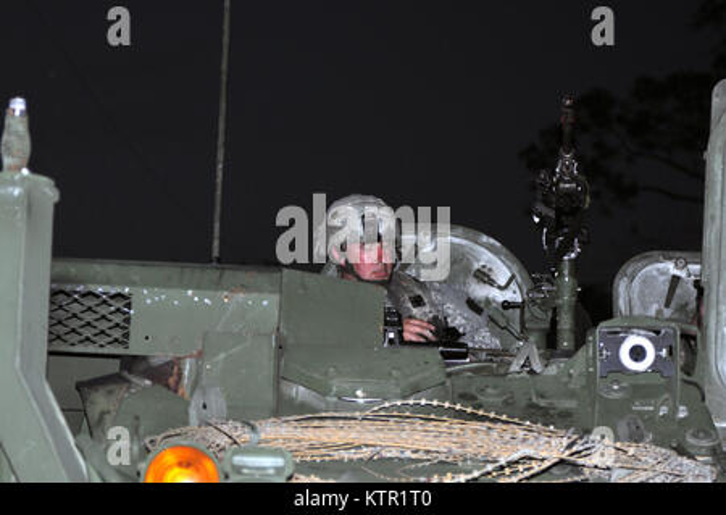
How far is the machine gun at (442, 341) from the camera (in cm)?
919.5
